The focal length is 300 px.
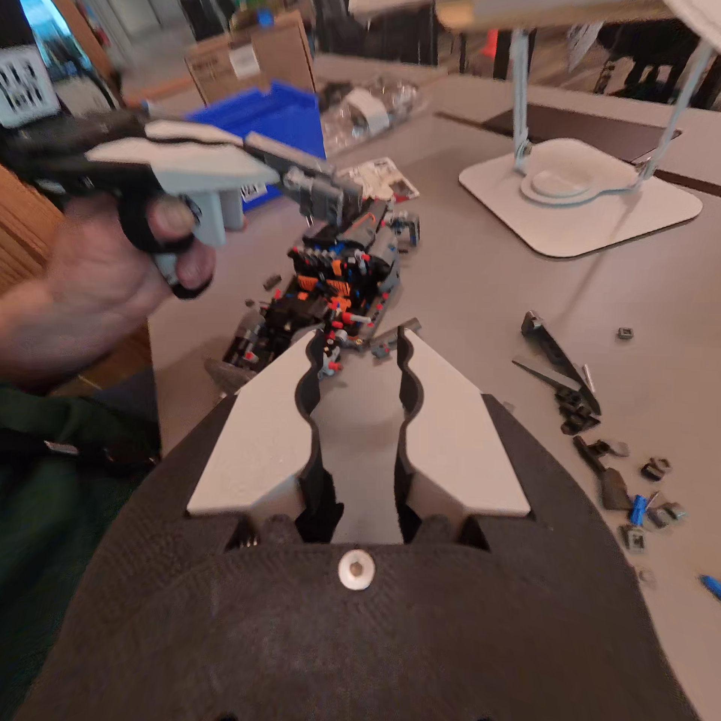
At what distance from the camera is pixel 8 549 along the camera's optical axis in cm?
15.4

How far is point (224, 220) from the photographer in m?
0.220

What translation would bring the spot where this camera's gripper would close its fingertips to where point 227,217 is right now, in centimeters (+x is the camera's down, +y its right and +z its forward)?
(-8.8, -9.7, 6.6)

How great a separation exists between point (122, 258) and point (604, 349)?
35.6 cm

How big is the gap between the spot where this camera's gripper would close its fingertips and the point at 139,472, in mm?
226

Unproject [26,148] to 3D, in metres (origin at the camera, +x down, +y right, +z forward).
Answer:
(-0.116, -0.182, 0.165)

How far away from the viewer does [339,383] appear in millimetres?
265

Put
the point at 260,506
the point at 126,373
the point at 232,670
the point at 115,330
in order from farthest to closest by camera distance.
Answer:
the point at 126,373 → the point at 115,330 → the point at 260,506 → the point at 232,670

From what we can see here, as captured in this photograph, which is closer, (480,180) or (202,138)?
(202,138)

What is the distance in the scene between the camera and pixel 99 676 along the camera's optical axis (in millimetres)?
39

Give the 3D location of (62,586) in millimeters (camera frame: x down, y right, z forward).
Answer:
(126, -167, 169)

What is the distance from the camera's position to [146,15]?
4.391 m

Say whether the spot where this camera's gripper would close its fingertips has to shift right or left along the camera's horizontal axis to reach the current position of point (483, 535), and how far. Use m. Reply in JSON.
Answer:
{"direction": "right", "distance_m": 0.023}

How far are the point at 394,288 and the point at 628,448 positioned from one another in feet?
0.739

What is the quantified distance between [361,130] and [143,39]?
6.642 m

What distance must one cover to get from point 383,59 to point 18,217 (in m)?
2.474

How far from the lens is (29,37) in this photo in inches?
6.60

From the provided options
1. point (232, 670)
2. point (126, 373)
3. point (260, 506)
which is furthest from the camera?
point (126, 373)

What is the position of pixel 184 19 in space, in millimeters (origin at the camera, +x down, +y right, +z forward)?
(-5193, -2681, 4609)

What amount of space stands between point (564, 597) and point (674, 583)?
0.587 ft

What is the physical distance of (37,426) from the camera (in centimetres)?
21.3

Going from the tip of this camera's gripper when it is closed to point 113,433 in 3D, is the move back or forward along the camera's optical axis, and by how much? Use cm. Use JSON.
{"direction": "forward", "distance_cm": 10.2}

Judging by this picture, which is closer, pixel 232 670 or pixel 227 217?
pixel 232 670

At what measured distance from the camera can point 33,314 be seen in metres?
0.224

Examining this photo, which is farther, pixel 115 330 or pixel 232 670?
pixel 115 330

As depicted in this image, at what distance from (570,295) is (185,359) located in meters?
0.379

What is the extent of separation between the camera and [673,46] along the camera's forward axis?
4.223ft
